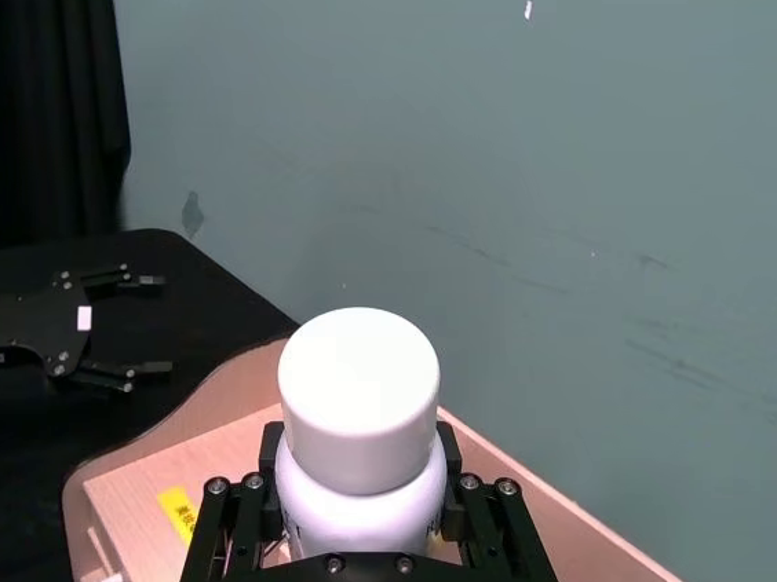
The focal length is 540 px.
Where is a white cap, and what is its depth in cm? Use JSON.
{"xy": [361, 436], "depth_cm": 10.9}
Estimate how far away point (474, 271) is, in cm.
46.1
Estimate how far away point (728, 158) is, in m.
0.31
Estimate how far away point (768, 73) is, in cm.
28.9
